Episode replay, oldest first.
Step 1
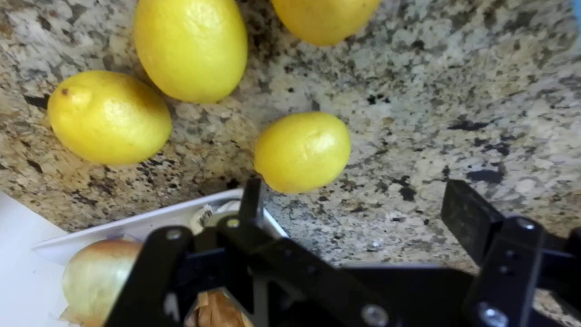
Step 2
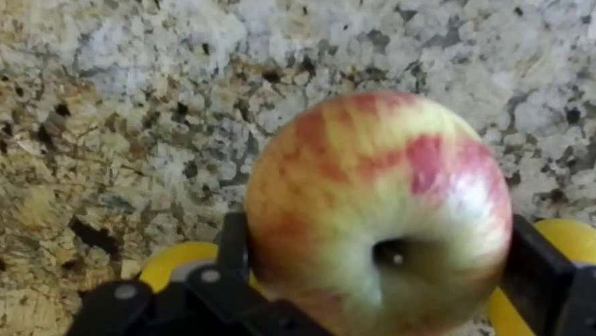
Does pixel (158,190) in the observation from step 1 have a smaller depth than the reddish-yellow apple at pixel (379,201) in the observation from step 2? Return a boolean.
False
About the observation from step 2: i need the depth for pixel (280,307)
9.7 centimeters
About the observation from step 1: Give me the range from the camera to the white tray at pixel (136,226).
34.3 centimeters
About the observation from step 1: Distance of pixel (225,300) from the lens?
41.3 centimeters
